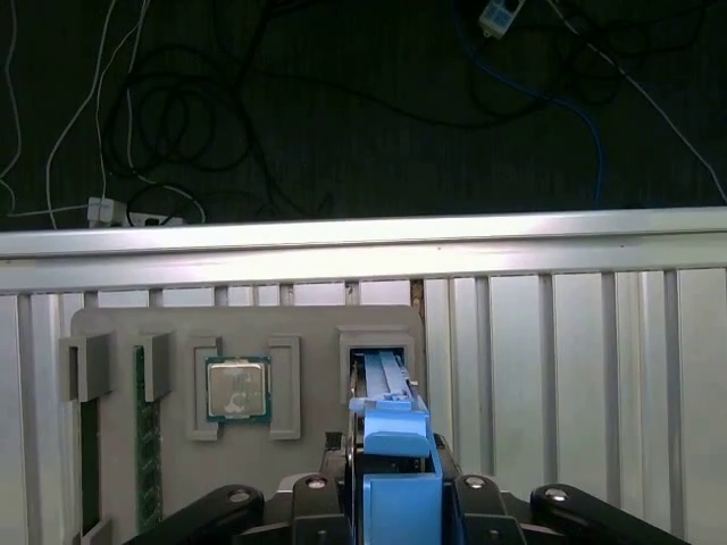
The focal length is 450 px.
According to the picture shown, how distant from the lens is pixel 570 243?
0.913ft

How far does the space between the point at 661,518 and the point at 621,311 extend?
134 millimetres

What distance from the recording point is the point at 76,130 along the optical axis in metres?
1.115

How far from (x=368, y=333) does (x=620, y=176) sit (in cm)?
112.9

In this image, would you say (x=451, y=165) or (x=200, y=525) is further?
(x=451, y=165)

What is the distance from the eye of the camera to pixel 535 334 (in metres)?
0.278

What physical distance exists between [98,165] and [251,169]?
0.387m

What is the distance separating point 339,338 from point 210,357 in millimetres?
74

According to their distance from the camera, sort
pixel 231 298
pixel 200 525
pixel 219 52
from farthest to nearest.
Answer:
1. pixel 219 52
2. pixel 231 298
3. pixel 200 525

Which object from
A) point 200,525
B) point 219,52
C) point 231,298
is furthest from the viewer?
point 219,52

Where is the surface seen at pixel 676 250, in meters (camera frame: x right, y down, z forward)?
(0.197, -0.018, 0.279)

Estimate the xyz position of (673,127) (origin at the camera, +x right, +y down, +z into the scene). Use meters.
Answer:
(0.787, -0.384, 1.130)

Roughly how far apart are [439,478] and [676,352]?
0.240 m

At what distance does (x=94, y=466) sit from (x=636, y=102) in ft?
4.382

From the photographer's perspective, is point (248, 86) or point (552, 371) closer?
point (552, 371)

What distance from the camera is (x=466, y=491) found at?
11.0 centimetres

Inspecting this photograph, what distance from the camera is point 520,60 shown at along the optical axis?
3.668 ft

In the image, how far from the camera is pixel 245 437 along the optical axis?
0.864 ft

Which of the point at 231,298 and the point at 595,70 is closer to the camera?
the point at 231,298

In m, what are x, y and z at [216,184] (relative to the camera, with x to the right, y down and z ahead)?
(-0.365, -0.233, 1.112)

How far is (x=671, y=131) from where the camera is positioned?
1.130 metres

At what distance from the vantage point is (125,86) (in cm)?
111.3

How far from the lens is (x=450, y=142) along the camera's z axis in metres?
1.120
